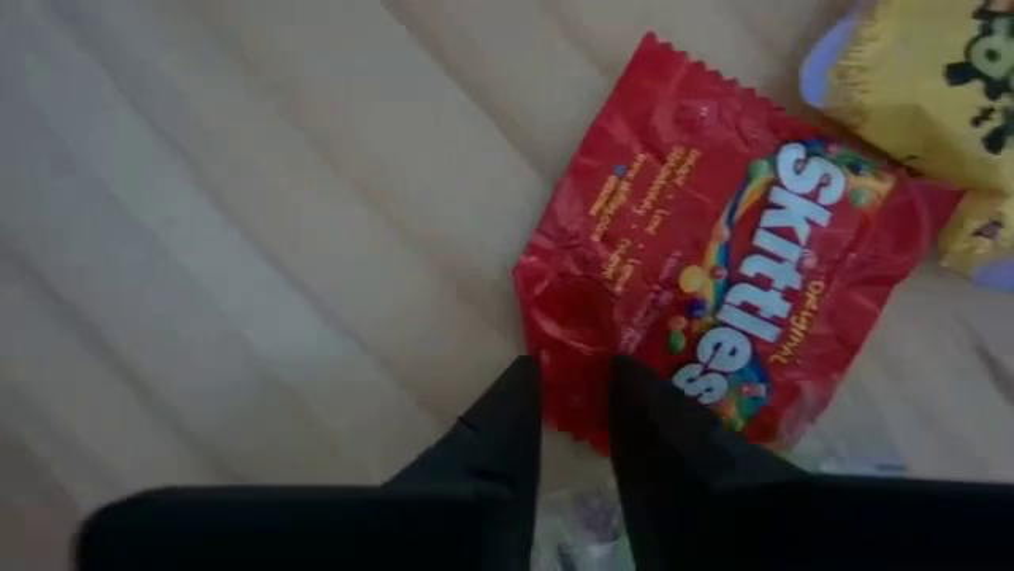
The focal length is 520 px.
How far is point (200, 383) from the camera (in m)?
0.107
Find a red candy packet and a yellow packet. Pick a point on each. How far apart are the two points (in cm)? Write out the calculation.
Red candy packet: at (731, 238), depth ≈ 10.6 cm
Yellow packet: at (913, 61), depth ≈ 10.2 cm
Gap across the image ≈ 4.9 cm
Depth gap = 10.6 - 10.2 = 0.4 cm
Total distance = √(gap across the image² + depth gap²) = √(4.9² + 0.4²) = 4.9 cm
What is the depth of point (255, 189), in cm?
11.0
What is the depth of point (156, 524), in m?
0.037
